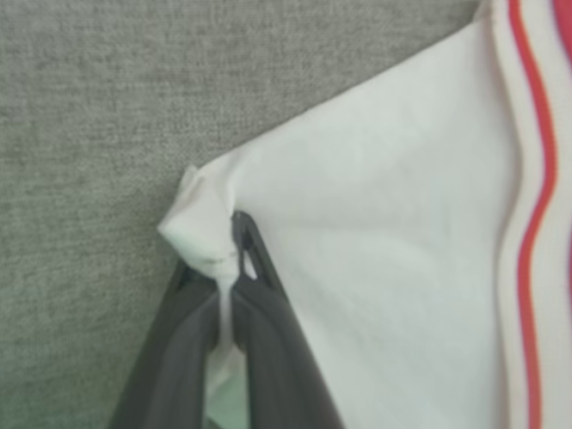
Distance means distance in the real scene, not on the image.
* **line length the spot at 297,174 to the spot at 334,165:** 1 cm
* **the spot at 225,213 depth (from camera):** 9 cm
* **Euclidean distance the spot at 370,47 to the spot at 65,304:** 8 cm
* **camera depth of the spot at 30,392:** 8 cm
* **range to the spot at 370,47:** 9 cm
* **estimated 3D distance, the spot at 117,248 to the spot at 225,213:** 2 cm
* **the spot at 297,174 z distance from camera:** 9 cm
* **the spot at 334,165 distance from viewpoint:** 10 cm
